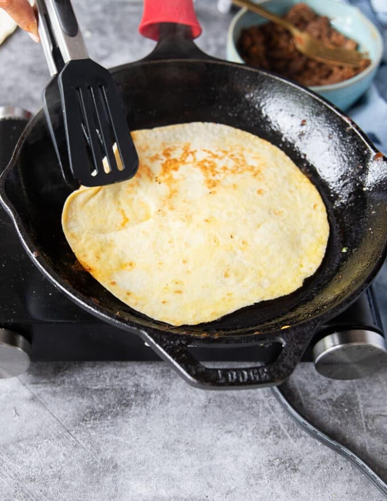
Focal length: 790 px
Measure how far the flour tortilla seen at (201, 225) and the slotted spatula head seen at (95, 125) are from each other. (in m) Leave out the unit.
0.113
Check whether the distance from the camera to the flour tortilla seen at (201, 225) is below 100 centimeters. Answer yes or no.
yes
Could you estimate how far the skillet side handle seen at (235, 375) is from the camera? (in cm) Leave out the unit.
50.4
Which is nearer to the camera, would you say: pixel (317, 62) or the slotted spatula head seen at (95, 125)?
slotted spatula head seen at (95, 125)
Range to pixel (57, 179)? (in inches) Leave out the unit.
25.1
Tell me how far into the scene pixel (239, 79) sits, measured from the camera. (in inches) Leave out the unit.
27.8
